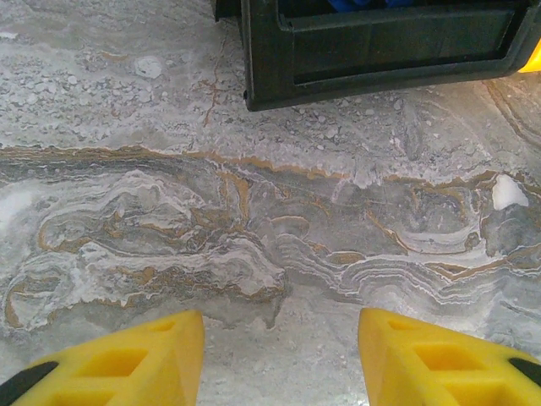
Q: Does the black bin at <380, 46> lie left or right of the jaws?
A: right
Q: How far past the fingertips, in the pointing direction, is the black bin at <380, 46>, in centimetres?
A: 6.0 cm
